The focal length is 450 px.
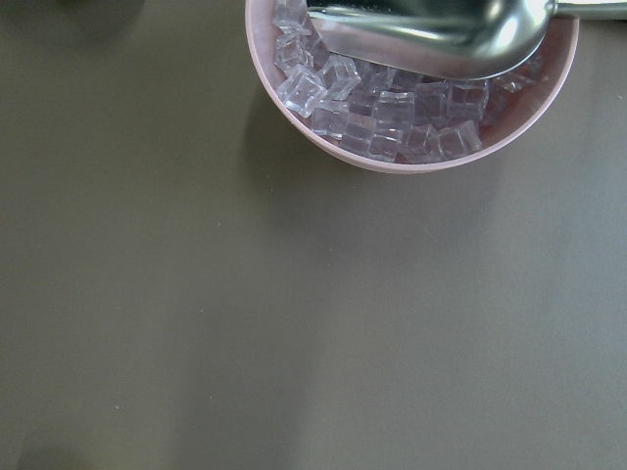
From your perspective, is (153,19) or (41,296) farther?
(153,19)

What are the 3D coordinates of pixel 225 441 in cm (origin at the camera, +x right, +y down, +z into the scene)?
(-6.6, 15.5, 33.7)

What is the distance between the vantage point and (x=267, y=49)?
0.30 metres

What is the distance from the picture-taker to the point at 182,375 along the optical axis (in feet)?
1.13

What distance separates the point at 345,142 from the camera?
1.015 feet

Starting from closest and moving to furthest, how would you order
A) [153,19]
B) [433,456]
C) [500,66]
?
[500,66] < [433,456] < [153,19]

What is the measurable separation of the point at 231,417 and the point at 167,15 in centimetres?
33.0

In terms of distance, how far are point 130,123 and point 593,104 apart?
37.2 centimetres

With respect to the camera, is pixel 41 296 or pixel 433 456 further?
pixel 41 296

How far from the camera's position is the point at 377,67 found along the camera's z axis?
0.30 meters

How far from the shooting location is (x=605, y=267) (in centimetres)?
34.4

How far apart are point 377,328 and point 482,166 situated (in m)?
0.15

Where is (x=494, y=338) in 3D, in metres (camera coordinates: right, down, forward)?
(0.135, 0.079, 0.340)

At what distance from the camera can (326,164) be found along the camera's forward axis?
0.36 metres

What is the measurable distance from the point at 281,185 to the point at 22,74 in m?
0.24

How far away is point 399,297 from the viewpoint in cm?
34.6

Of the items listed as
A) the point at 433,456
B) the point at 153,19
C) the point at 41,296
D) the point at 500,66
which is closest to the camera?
the point at 500,66

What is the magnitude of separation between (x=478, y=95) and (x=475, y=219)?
100mm

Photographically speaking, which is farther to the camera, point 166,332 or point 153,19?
point 153,19

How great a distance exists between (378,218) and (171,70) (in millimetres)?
209

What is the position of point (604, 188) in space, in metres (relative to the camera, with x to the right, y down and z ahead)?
(0.225, -0.035, 0.351)

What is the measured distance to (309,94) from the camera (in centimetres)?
30.2

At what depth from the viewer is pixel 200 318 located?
0.35 m
